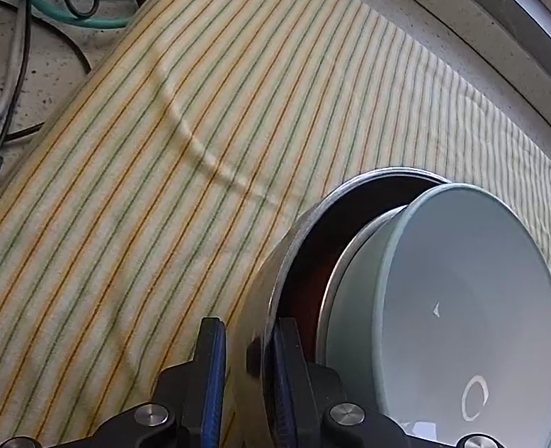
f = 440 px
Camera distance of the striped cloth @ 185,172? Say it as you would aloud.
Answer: one hundred ninety-nine millimetres
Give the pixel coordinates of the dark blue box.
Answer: not in view
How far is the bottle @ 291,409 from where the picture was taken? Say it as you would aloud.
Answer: bottle not found
